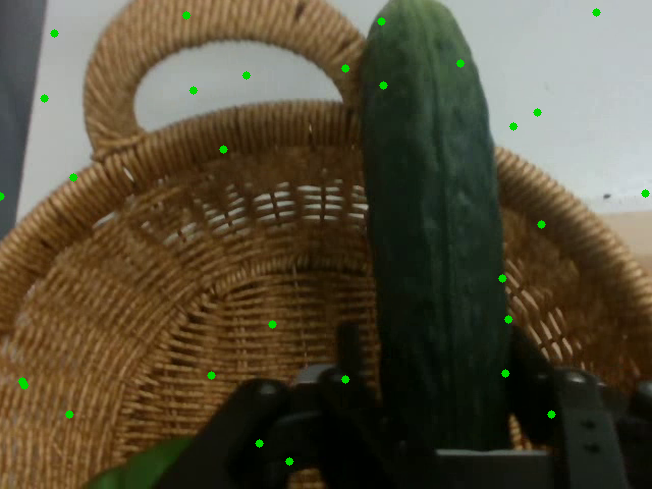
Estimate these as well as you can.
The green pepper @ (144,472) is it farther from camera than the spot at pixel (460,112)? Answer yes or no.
Yes
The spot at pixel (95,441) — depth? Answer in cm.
Roughly 26.4 cm
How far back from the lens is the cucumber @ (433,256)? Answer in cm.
Roughly 14.5 cm
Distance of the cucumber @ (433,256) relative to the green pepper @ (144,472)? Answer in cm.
Roughly 12.7 cm
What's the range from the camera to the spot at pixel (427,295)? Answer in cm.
Roughly 14.6 cm
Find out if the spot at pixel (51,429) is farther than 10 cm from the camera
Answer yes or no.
Yes
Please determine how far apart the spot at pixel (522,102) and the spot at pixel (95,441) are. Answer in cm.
Roughly 24.9 cm
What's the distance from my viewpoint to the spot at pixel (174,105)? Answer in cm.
Roughly 32.6 cm
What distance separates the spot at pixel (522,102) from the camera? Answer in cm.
Roughly 30.1 cm
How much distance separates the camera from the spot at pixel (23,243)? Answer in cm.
Roughly 22.5 cm
